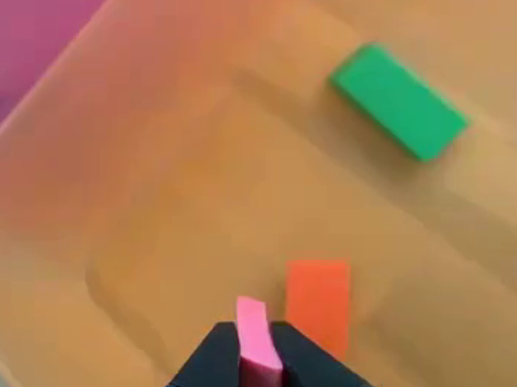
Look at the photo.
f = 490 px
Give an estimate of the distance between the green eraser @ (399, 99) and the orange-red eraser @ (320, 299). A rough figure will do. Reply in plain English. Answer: Close to 0.07 metres.
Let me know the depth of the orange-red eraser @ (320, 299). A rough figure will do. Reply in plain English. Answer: I'd say 0.16 metres.
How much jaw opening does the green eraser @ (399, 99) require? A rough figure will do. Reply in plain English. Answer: It's about 0.02 metres across.
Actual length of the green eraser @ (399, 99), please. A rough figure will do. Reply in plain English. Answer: That's around 0.05 metres.
